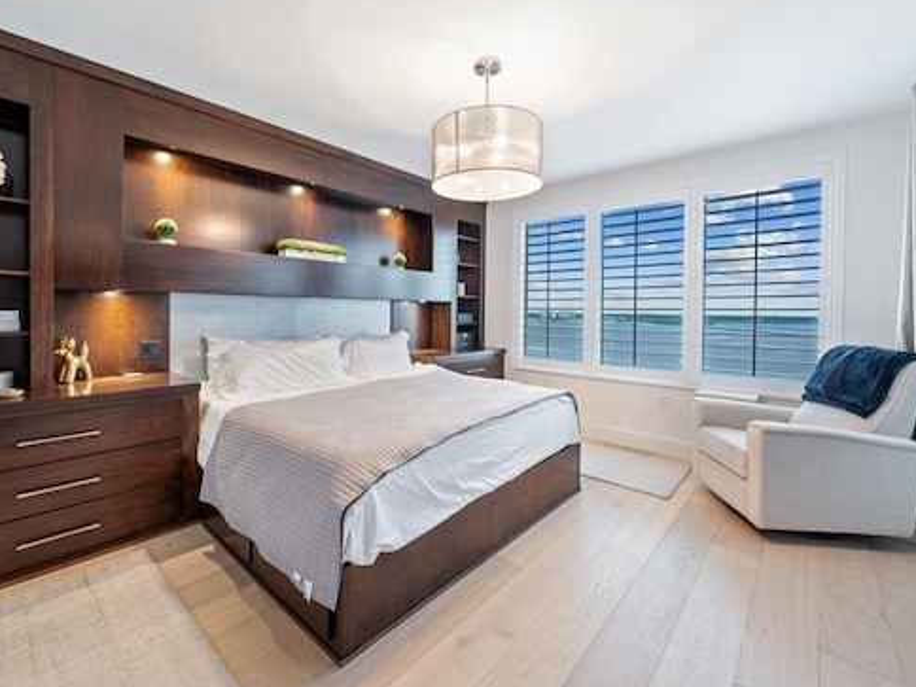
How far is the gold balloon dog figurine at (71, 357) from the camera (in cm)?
252.7
